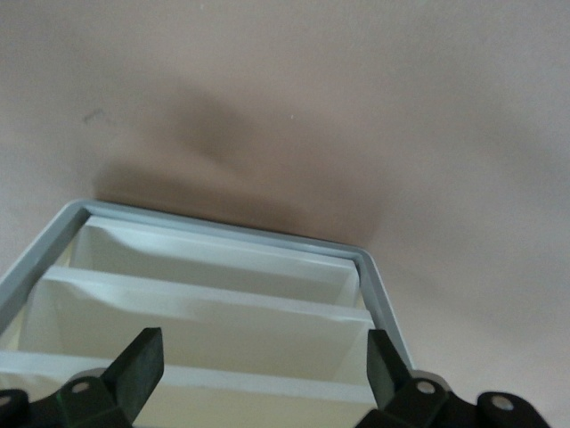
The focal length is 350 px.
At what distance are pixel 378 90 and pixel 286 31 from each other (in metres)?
0.08

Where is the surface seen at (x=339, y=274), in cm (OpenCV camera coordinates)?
(5.1, 5.5, 33.8)

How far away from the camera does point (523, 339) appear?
45.1cm

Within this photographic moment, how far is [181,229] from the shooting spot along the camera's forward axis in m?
0.32

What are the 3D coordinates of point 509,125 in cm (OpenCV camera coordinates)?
(18.2, -7.6, 28.1)

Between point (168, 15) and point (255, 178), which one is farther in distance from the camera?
point (255, 178)

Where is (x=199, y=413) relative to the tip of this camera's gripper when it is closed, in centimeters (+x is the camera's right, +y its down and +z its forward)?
(-4.7, 6.4, 5.7)

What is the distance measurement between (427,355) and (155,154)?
42.5cm

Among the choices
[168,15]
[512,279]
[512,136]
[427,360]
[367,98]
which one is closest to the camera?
[168,15]

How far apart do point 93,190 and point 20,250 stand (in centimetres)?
11.8

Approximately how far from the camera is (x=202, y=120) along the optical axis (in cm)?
27.4

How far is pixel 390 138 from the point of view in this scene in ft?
0.94

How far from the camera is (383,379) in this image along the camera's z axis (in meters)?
0.12

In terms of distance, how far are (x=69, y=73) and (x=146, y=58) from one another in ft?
0.20

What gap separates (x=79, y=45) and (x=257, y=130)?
138 millimetres

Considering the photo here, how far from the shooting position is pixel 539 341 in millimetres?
454

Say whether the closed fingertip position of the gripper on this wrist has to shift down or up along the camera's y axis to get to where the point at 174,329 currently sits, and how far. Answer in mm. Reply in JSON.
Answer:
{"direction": "down", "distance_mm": 28}

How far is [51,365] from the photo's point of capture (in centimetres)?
19.2

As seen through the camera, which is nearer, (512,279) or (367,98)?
(367,98)

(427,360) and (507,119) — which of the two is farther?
(427,360)

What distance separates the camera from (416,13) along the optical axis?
9.22 inches

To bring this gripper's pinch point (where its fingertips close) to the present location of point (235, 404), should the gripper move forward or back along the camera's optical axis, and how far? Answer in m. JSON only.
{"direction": "forward", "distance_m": 0.053}

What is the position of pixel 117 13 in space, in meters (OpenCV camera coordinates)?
(-0.115, -0.137, 0.230)

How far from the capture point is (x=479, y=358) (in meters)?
0.47

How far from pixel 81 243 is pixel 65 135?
8.9 cm

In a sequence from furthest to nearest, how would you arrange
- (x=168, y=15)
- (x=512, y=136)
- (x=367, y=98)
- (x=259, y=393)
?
(x=512, y=136) → (x=367, y=98) → (x=168, y=15) → (x=259, y=393)

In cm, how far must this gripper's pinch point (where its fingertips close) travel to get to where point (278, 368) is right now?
17.1
